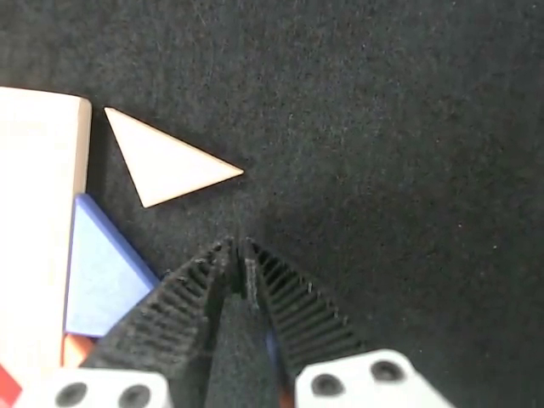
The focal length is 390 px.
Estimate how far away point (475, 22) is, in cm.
13.1
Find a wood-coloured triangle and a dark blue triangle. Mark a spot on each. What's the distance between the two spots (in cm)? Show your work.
Wood-coloured triangle: at (161, 157), depth ≈ 12.9 cm
Dark blue triangle: at (102, 273), depth ≈ 13.2 cm
Difference across the image ≈ 4.4 cm
Depth difference = 13.2 - 12.9 = 0.3 cm
Straight-line distance = √(difference across the image² + depth difference²) = √(4.4² + 0.3²) = 4.4 cm
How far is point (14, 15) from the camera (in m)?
0.133
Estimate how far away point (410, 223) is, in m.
0.136
